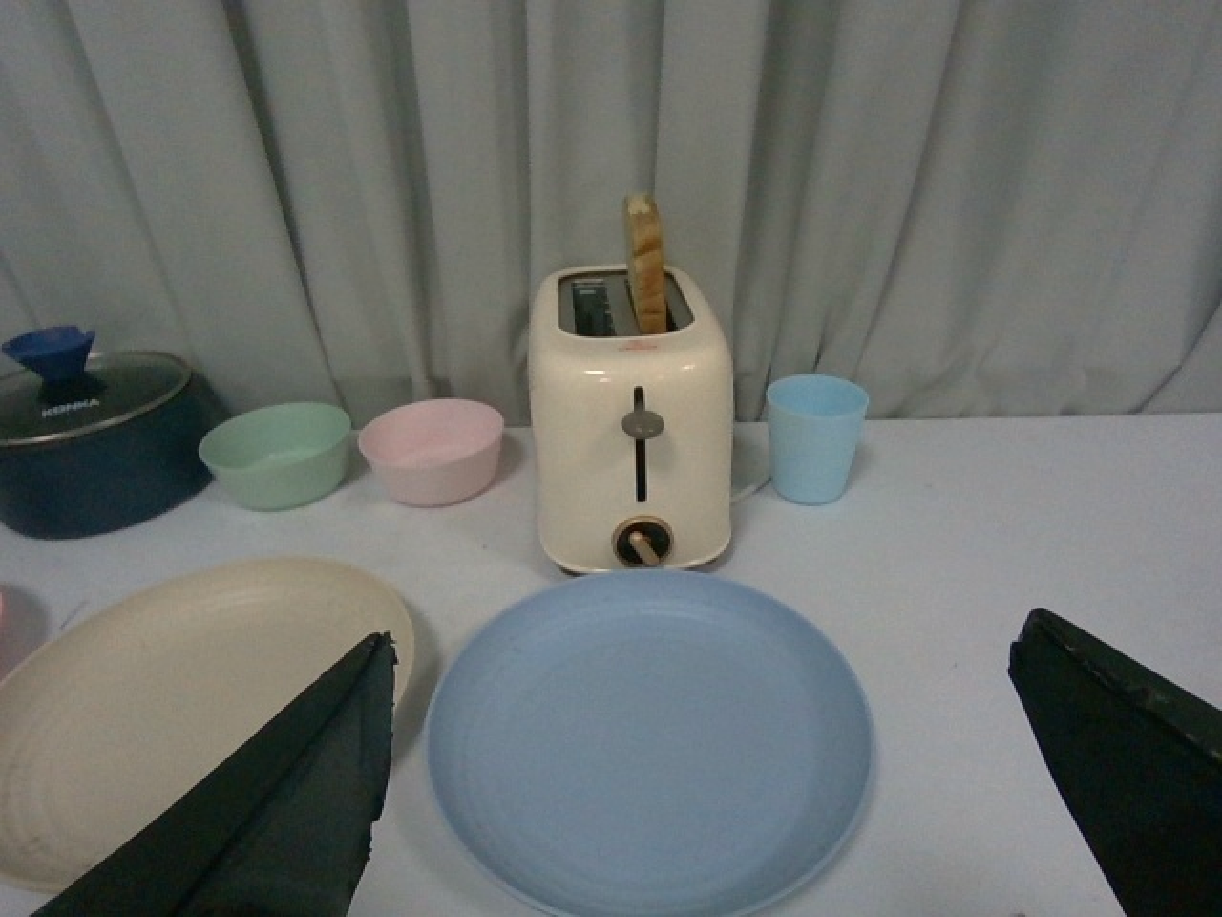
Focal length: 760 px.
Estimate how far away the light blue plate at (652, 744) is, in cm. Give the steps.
Physical size: about 21.7 cm
Opposite edges: (428, 744), (871, 744)
Apparent size = 871 - 428 = 443 px
Depth = focal length * physical size / apparent size = 760 * 21.7 / 443 = 37.2 cm
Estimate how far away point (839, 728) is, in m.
0.384
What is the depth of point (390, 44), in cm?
52.4
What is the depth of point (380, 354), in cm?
64.9
